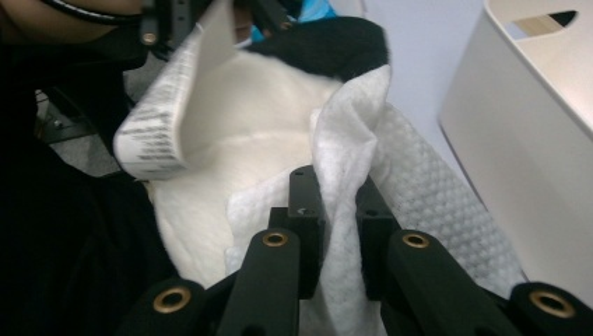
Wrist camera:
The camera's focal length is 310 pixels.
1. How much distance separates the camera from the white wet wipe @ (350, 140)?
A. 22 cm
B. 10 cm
B. 10 cm
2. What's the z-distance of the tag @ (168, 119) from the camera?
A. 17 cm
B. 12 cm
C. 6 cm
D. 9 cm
B. 12 cm
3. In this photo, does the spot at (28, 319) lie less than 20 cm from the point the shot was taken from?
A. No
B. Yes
A. No
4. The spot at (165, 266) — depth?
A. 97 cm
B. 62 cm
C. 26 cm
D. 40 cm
D. 40 cm
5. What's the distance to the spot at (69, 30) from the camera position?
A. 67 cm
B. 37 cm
B. 37 cm
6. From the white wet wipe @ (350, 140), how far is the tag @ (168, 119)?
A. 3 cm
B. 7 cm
B. 7 cm
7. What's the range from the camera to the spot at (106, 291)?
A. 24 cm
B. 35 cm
B. 35 cm
